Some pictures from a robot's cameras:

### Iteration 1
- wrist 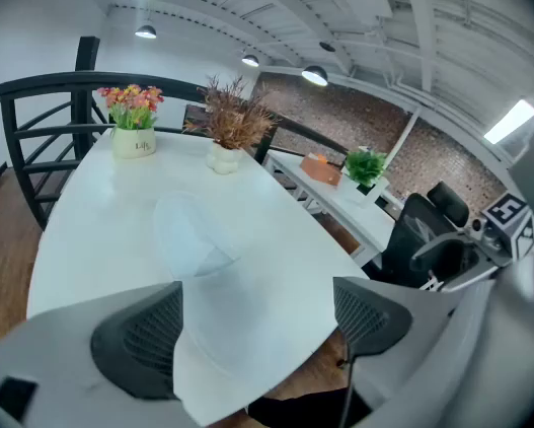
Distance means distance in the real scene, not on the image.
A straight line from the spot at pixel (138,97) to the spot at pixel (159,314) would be 18in long.
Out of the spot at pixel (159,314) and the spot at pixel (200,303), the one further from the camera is the spot at pixel (200,303).
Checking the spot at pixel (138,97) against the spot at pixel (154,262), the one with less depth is the spot at pixel (154,262).

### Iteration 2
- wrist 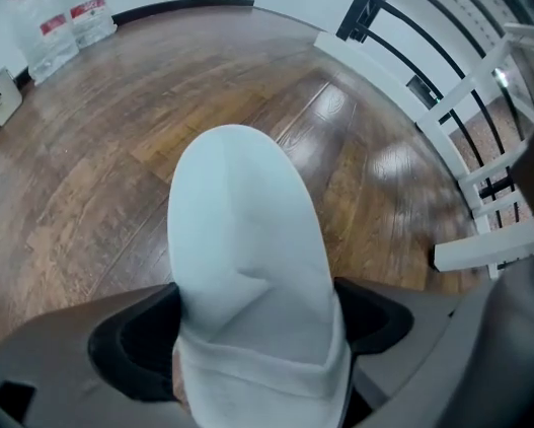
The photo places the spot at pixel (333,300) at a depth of 4in.
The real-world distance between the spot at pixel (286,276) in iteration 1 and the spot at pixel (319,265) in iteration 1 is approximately 4in.
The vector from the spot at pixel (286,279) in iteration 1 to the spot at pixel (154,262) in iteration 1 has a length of 9in.
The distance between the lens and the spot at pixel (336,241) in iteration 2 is 8in.
